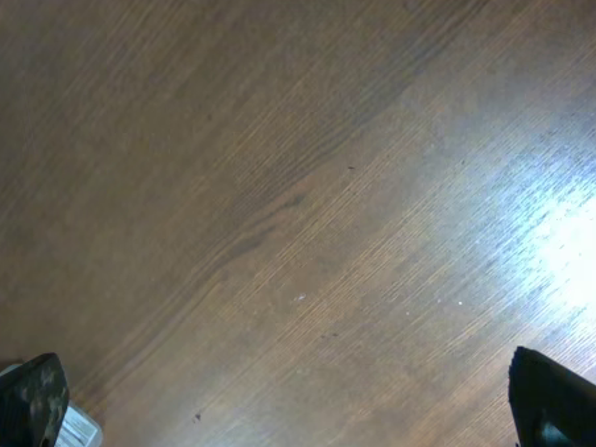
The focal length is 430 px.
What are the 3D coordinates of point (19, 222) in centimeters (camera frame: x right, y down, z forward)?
(-24.5, -0.1, 35.9)

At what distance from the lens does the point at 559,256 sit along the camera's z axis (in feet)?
1.19

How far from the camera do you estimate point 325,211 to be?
1.166 ft

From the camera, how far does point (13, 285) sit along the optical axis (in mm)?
371

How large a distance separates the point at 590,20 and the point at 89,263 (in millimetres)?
441

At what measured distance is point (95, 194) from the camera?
353 mm

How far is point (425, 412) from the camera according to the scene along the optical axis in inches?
15.58

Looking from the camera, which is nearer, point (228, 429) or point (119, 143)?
point (119, 143)

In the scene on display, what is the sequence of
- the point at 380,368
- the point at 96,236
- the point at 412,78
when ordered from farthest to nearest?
the point at 380,368, the point at 96,236, the point at 412,78

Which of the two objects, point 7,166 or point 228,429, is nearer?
point 7,166

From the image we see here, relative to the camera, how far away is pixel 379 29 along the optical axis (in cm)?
32.5

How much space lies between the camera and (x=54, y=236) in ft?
1.19

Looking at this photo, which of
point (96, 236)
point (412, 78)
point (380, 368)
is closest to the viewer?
point (412, 78)

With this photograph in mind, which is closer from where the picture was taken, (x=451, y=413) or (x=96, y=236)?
(x=96, y=236)

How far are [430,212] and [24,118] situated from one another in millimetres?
345

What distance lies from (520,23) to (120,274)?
377mm

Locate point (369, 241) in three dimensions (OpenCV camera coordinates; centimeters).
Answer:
(5.9, 1.5, 36.1)

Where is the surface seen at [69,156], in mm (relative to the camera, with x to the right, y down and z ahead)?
(-192, -57, 347)

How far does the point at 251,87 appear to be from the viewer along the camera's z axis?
33.5 cm

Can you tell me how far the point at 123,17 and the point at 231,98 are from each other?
0.10 meters

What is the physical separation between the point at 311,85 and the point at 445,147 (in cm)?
11.6

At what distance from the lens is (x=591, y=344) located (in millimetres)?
381

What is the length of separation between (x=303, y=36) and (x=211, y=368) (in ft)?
0.97
